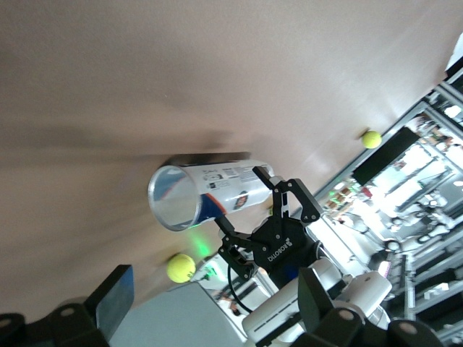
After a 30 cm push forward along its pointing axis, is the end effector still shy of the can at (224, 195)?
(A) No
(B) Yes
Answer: (A) No
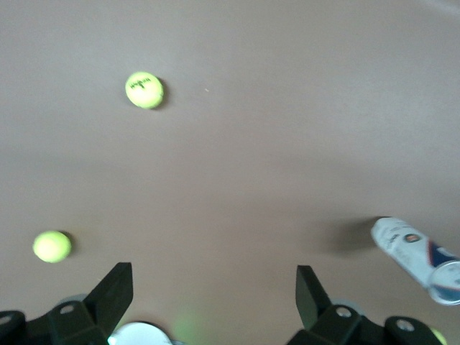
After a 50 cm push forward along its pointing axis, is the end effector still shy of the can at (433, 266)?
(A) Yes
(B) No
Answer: (B) No
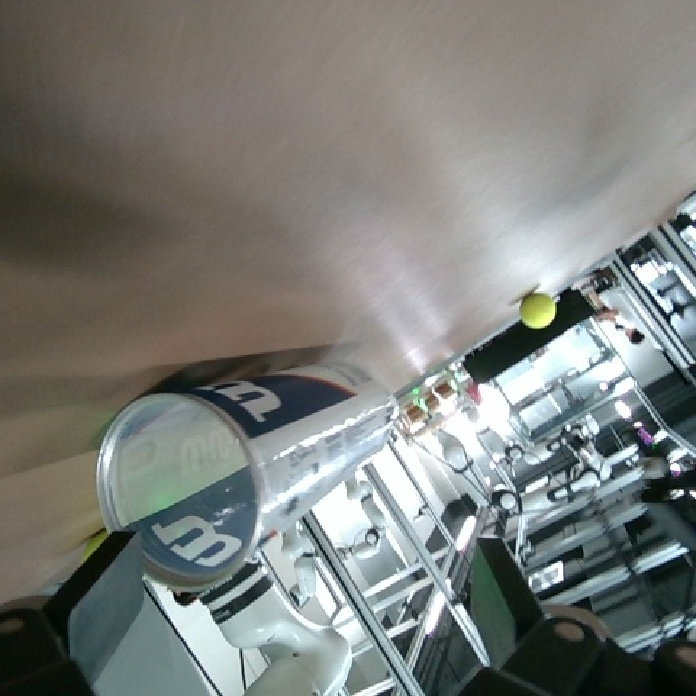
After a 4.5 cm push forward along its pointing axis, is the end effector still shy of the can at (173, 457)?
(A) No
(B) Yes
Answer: (B) Yes
